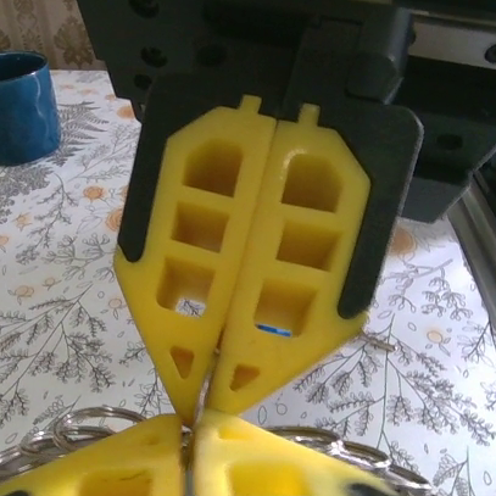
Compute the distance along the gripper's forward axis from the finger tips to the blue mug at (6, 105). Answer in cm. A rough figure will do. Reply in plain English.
The approach depth from the fingertips to the blue mug at (6, 105) is about 37 cm.
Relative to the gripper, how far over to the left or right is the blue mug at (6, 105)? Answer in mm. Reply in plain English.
The left-right offset of the blue mug at (6, 105) with respect to the end effector is 159 mm to the left.
